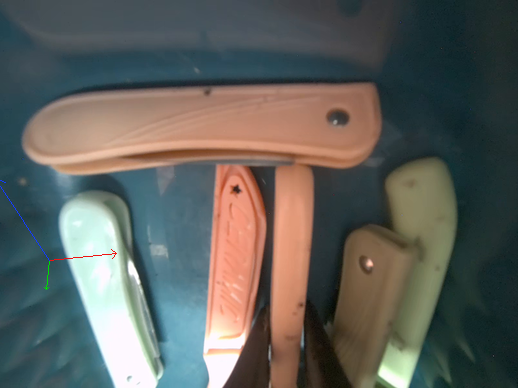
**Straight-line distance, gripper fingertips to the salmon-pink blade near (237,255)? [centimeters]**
Close to 3.8 centimeters.

